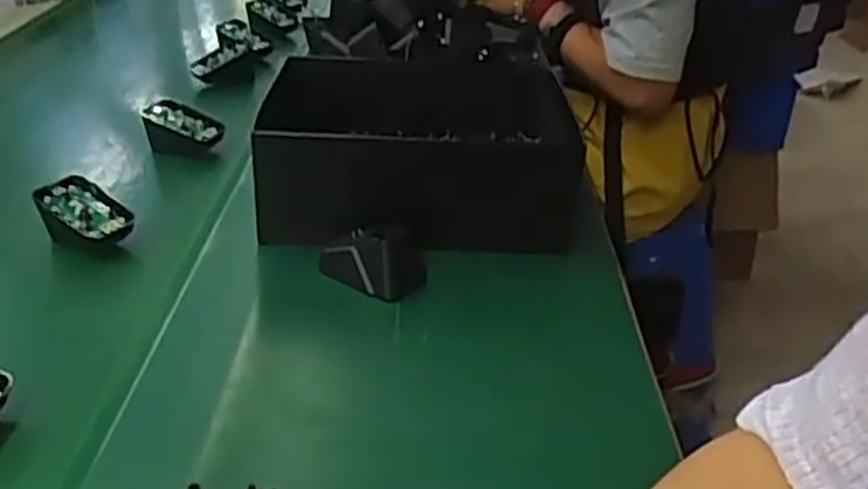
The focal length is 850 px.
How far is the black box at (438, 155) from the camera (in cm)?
69.8
